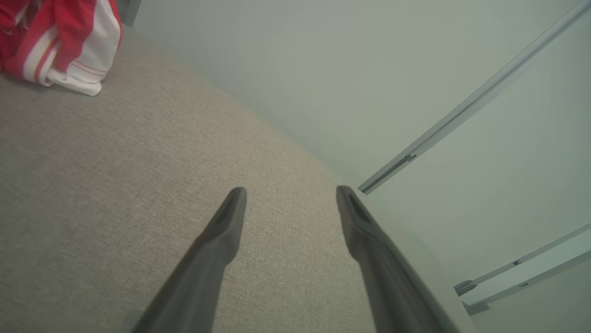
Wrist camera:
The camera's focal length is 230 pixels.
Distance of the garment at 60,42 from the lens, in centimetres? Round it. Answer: 19 cm
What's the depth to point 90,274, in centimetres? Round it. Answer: 15 cm
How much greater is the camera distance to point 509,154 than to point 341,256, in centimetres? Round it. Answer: 50 cm
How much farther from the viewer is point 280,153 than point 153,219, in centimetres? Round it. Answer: 22 cm
